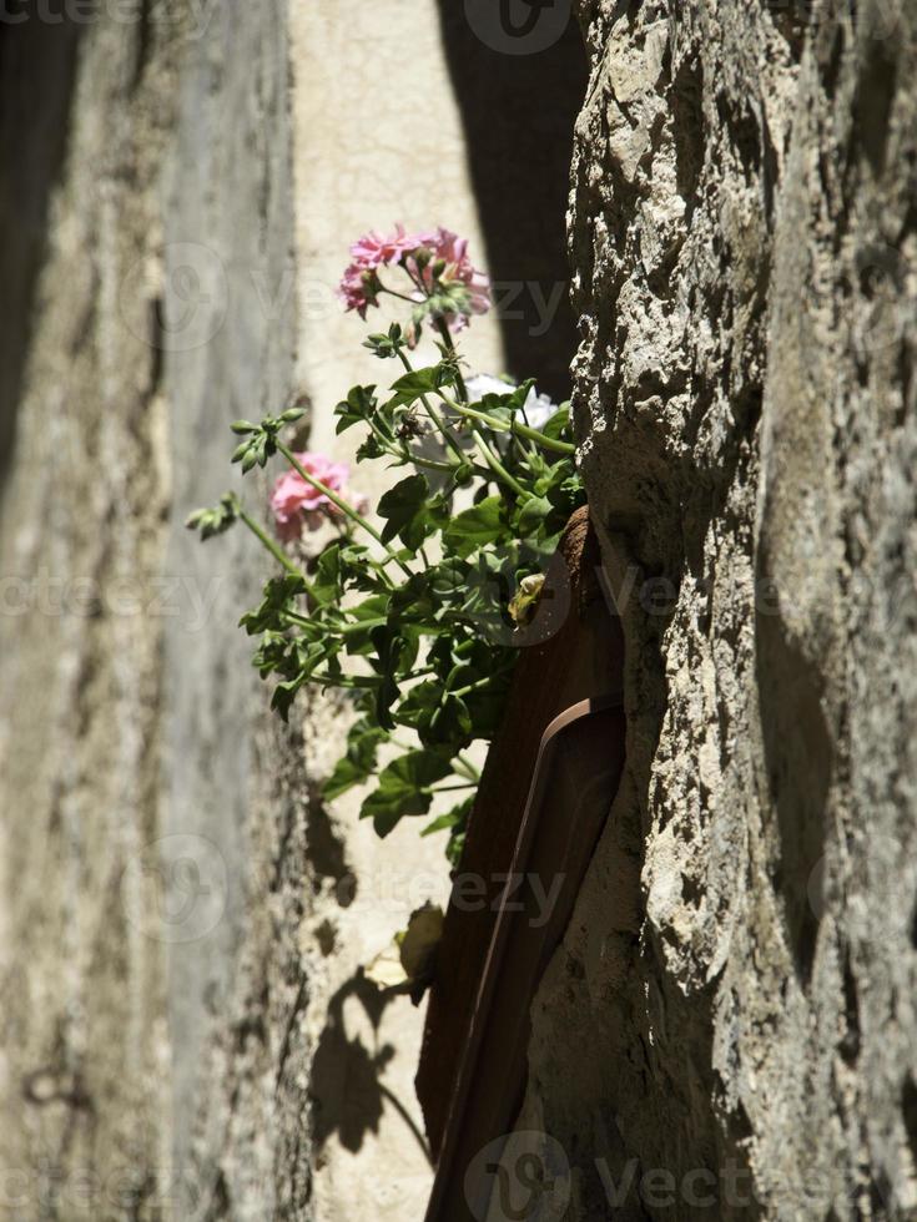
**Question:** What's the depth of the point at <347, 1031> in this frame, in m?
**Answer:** 1.45

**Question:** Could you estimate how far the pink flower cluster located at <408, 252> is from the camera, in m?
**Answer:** 1.26

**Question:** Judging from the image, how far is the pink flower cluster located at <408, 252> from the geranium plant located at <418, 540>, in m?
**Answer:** 0.17

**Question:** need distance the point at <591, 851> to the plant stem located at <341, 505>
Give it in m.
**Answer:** 0.24

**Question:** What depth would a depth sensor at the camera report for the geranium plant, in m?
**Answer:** 1.20

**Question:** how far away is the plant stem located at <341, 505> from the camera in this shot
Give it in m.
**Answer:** 1.26

